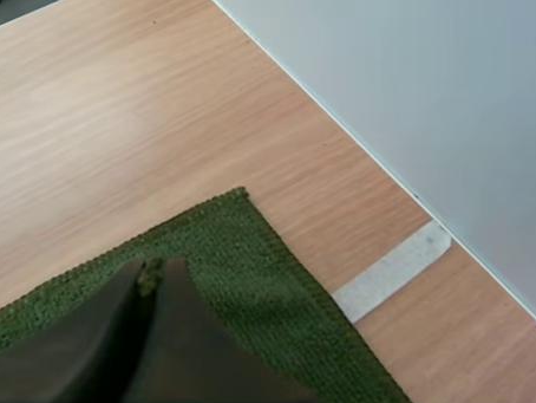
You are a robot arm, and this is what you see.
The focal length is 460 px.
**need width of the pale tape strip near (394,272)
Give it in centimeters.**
1.2 cm

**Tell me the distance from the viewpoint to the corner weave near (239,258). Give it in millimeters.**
169 mm

